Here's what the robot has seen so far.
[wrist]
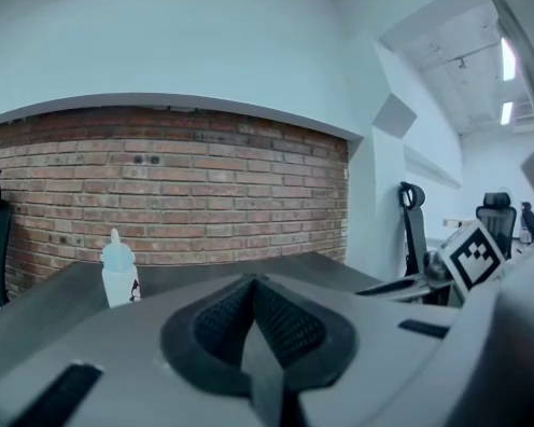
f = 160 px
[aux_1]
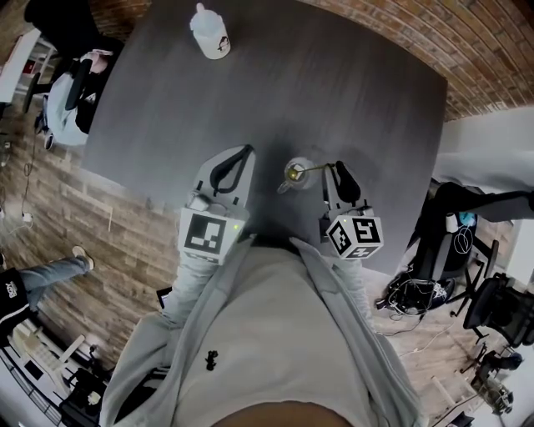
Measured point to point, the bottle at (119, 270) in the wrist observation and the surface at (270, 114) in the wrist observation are 73.2 cm apart.
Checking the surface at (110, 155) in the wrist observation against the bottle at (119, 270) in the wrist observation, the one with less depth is the bottle at (119, 270) in the wrist observation.
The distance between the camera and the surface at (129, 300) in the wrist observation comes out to 28.3 cm.
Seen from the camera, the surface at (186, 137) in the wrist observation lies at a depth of 57.6 cm.
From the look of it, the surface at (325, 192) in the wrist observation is 87.9 cm from the camera.
